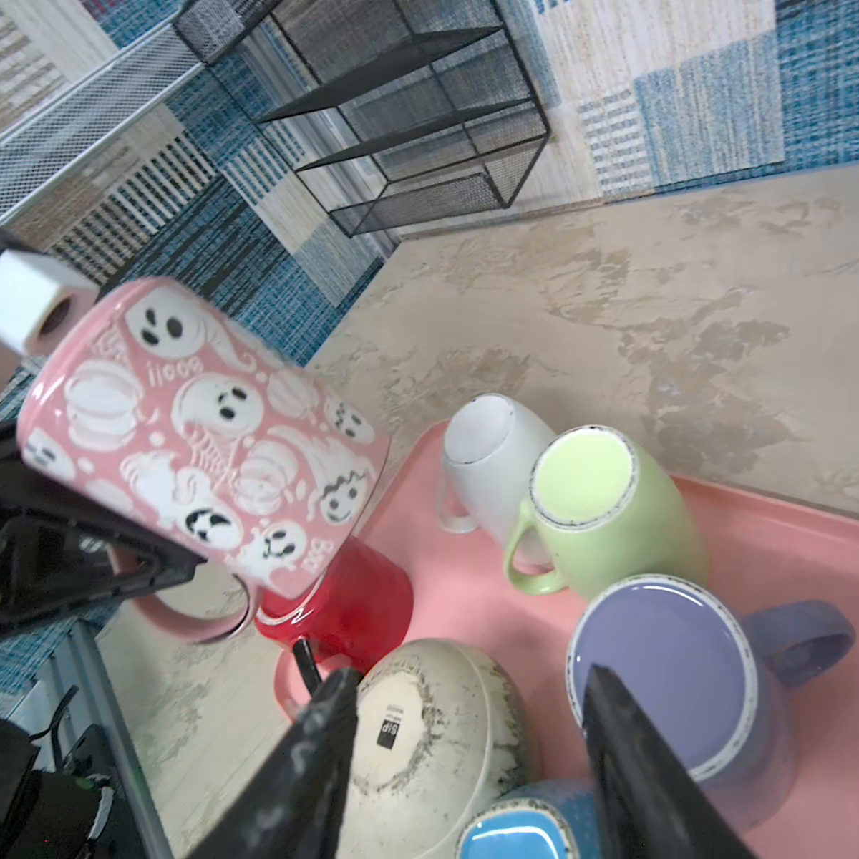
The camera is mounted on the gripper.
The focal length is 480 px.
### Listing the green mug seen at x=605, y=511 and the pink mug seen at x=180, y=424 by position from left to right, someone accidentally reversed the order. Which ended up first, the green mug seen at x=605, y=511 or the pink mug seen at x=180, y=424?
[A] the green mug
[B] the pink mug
A

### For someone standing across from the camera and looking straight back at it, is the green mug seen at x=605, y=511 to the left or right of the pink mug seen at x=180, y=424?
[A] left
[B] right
A

